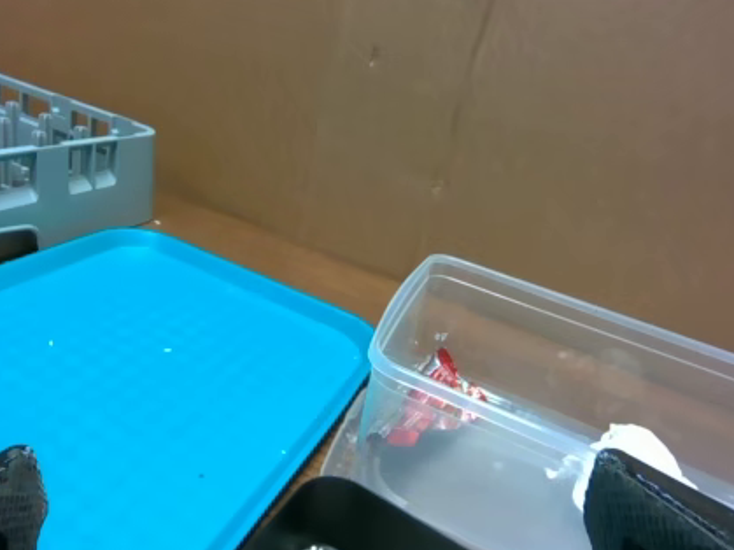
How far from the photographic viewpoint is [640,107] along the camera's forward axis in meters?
0.53

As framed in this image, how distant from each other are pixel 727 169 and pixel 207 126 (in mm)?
543

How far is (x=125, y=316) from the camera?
444 mm

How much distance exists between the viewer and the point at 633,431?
15.19 inches

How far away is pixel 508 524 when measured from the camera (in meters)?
0.31

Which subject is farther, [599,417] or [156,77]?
[156,77]

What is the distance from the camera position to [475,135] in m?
0.58

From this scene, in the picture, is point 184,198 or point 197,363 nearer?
point 197,363

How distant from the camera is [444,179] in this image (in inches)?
23.89

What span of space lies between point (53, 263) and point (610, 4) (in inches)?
21.09

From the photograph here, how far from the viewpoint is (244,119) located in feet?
2.18

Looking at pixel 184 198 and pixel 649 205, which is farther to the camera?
pixel 184 198

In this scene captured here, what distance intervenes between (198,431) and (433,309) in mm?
194

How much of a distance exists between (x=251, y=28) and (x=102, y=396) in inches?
17.62

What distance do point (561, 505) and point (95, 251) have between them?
44.4 centimetres

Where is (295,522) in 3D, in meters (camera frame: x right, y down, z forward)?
(-0.037, 0.127, 0.289)

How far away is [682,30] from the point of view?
1.626ft

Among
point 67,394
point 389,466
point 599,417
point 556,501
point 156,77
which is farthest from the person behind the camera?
point 156,77

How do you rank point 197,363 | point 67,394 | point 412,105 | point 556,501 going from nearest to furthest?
point 556,501
point 67,394
point 197,363
point 412,105

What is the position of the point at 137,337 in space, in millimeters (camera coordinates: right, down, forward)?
(-177, 48, 424)

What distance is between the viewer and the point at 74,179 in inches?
20.21

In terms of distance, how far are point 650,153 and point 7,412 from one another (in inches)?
21.66

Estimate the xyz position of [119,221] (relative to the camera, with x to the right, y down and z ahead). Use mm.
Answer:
(-265, -57, 585)
